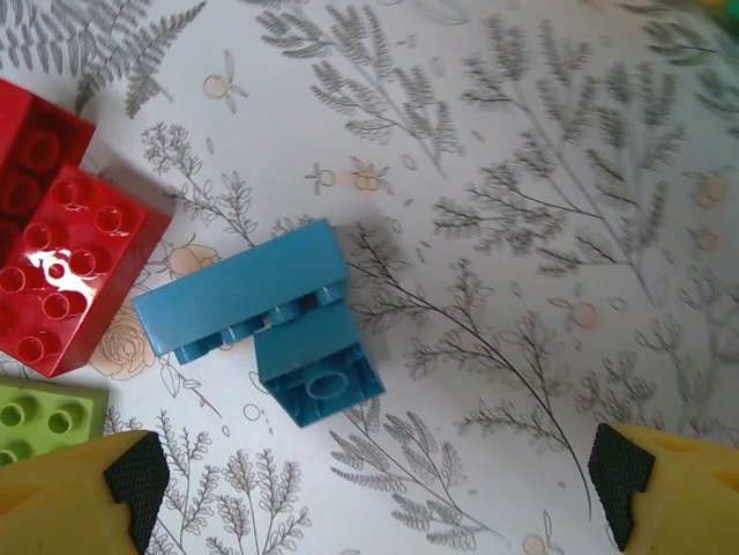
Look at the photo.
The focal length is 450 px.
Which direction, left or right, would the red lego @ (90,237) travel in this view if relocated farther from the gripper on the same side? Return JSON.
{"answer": "left"}
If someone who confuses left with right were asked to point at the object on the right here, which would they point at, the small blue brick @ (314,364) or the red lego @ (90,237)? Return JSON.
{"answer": "the red lego"}
